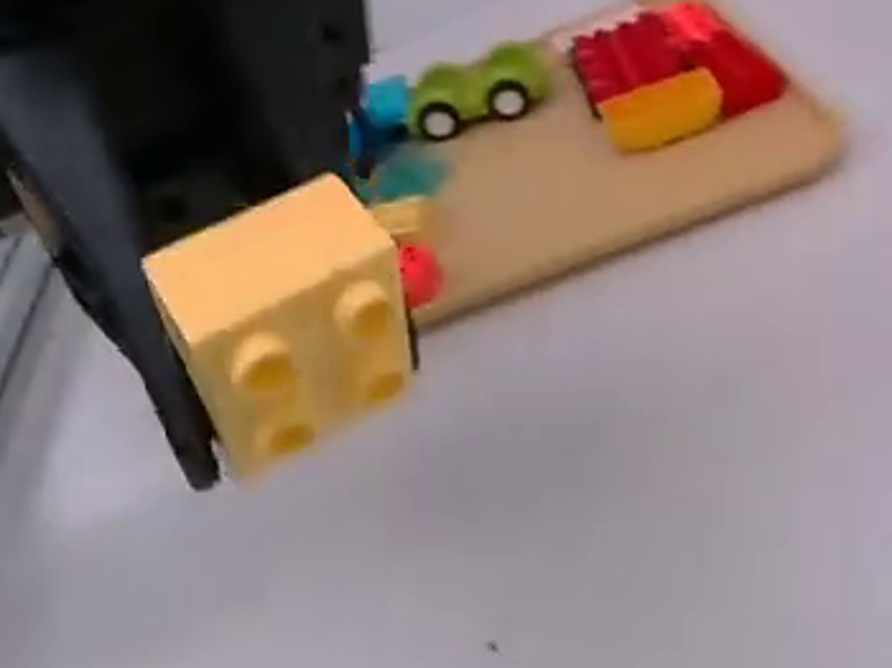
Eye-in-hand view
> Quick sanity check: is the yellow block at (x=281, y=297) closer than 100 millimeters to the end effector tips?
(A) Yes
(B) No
A
